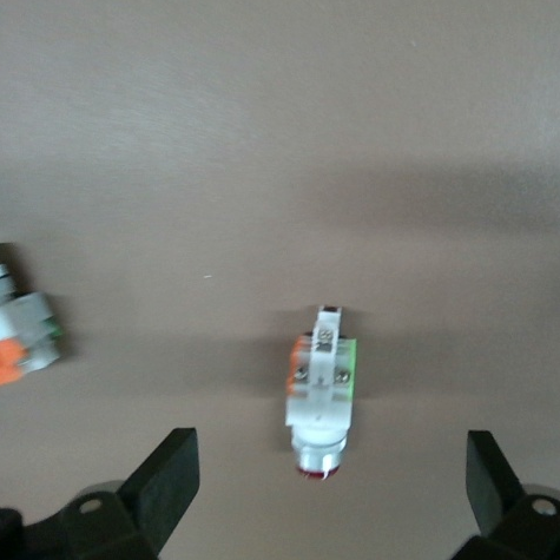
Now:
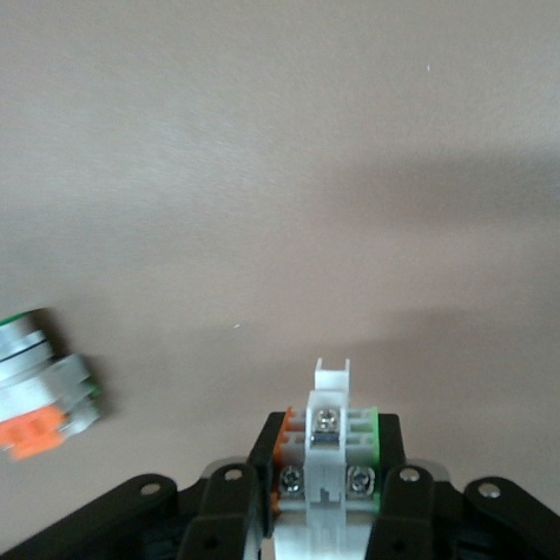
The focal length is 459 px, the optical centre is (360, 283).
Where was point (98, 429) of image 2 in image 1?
[58, 369]
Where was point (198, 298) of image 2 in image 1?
[171, 248]
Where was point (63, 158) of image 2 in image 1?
[42, 90]
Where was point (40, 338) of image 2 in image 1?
[2, 273]
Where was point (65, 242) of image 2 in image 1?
[37, 177]
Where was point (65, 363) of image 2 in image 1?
[27, 300]
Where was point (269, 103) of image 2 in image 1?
[260, 61]
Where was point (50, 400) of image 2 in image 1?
[10, 334]
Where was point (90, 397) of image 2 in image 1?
[51, 337]
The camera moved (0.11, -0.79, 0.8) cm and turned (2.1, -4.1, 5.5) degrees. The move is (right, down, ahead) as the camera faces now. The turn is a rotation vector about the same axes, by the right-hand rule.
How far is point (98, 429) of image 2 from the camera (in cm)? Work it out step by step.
Same point in image 1: (58, 369)
Lens distortion: small
With the camera's turn undone = (58, 369) rotated by (-2.1, 4.1, -5.5) degrees = (111, 409)
Shift in y = 409 − 429 = -20 px
Pixels from centre = 409 − 283 = 126 px
Depth = (focal length × move down − pixels from centre × move ahead) / shift = (459 × (-0.79) − 126 × 0.8) / (-20) = (-362.61 − 100.8) / (-20) = -463.41 / (-20) = 23.2 cm
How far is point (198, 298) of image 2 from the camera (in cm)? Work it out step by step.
Same point in image 1: (171, 248)
Lens distortion: small
With the camera's turn undone = (171, 248) rotated by (-2.1, 4.1, -5.5) degrees = (207, 282)
Shift in y = 282 − 298 = -16 px
Pixels from centre = 282 − 283 = -1 px
Depth = (focal length × move down − pixels from centre × move ahead) / shift = (459 × (-0.79) − (-1) × 0.8) / (-16) = (-362.61 − (-0.8)) / (-16) = -361.81 / (-16) = 22.6 cm
